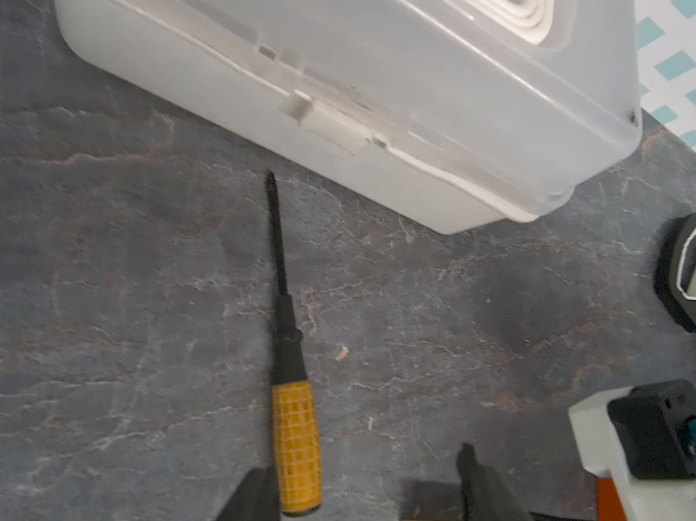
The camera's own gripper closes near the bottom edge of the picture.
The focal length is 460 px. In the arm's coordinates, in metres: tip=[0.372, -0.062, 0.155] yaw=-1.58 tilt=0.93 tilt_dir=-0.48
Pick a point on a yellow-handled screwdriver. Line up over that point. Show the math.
Yellow-handled screwdriver: pixel (297, 447)
Spot straight below the gripper: (206, 449)
Error right in the image ≈ 0.036 m
Error up in the image ≈ 0.001 m
Image right, in the arm's axes = (cos(yaw), sin(yaw)) = (cos(-1.58), sin(-1.58)) = (-0.009, -1.000)
Image up, in the arm's axes = (-sin(yaw), cos(yaw)) = (1.000, -0.009)
Move = error right × image right + error up × image up = 0.036 × (-0.009, -1.000) + 0.001 × (1.000, -0.009) = (0.001, -0.036) m
Target = tip + move = (0.372, -0.062) + (0.001, -0.036) = (0.373, -0.098) m
Length of the move = √(0.001² + (-0.036)²) = 0.036 m
Already lined up (within 0.02 m)? 0.036 ≥ 0.02, so no
